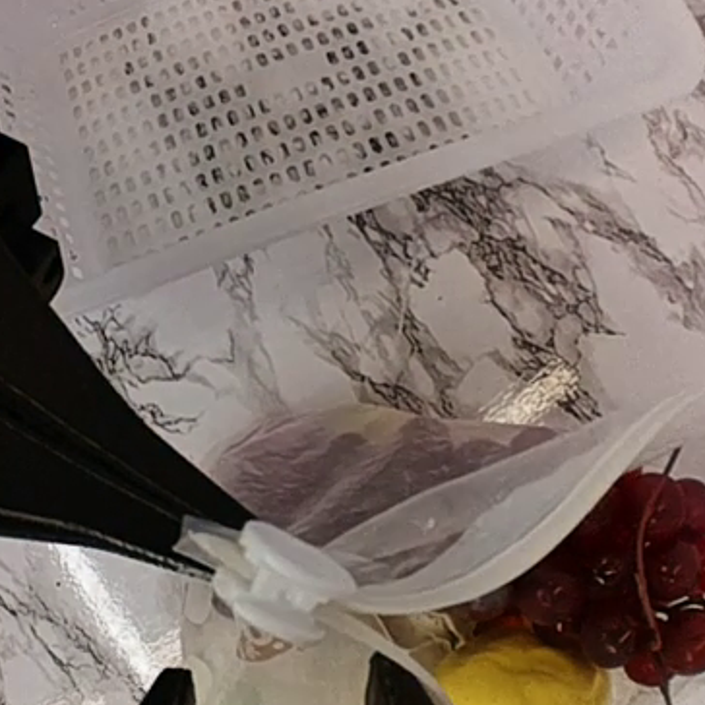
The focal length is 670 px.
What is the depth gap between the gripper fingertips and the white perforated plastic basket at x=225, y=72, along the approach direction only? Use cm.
34.3 cm.
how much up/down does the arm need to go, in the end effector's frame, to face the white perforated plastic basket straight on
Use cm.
Up: 7.7 cm.
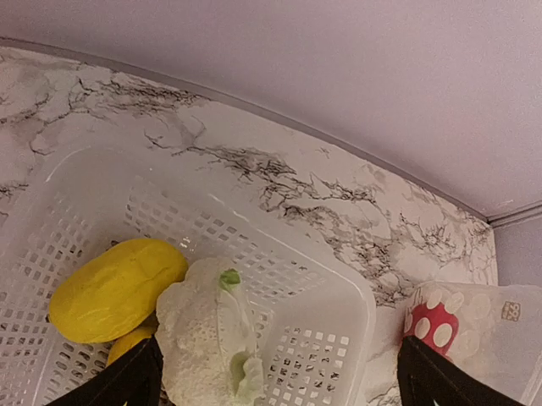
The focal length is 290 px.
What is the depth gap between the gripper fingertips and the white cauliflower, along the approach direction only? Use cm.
4.7 cm.
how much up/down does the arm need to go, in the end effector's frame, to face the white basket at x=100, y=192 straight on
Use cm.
Up: 2.4 cm.
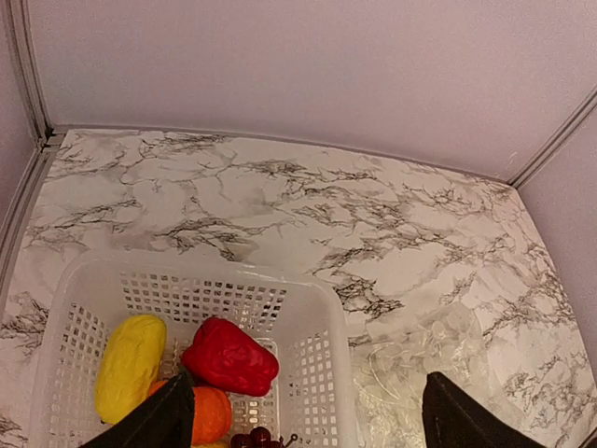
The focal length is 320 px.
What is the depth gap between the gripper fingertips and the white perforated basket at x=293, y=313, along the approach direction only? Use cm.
19.3 cm.
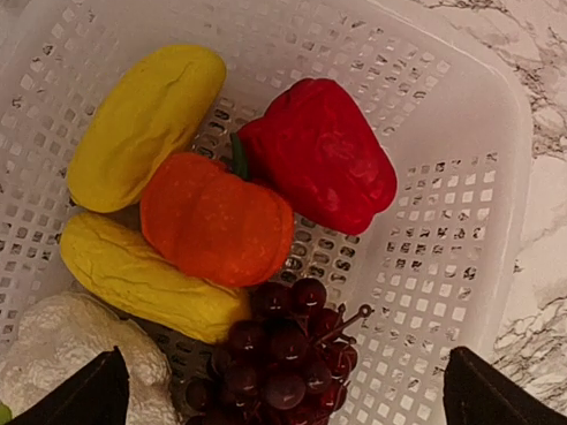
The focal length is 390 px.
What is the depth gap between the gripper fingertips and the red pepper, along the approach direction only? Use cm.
12.1 cm.
